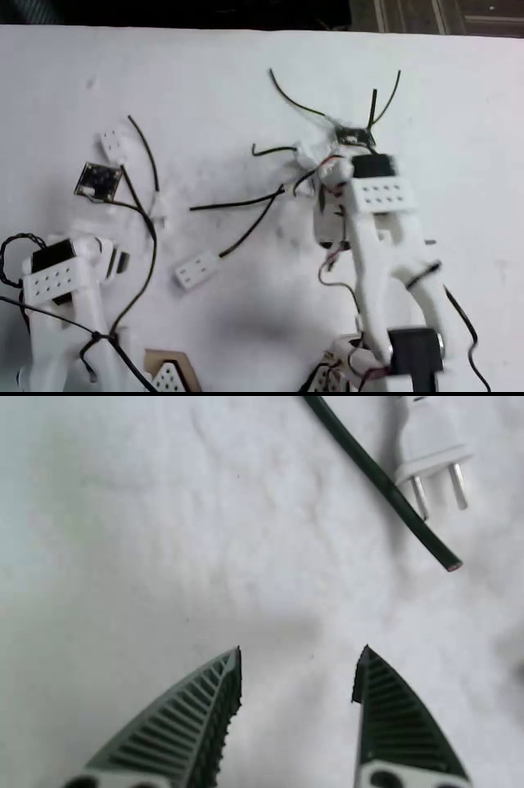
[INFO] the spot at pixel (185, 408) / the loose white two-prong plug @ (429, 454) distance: 0.089 m.
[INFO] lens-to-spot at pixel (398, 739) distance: 0.085 m.
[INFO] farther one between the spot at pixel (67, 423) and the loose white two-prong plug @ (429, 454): The spot at pixel (67, 423).
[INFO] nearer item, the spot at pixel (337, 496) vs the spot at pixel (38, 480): The spot at pixel (337, 496).
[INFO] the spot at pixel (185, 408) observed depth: 0.139 m.
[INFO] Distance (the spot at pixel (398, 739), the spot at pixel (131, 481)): 0.130 m.
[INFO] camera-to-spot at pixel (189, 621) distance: 0.150 m.
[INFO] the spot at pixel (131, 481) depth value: 0.147 m.
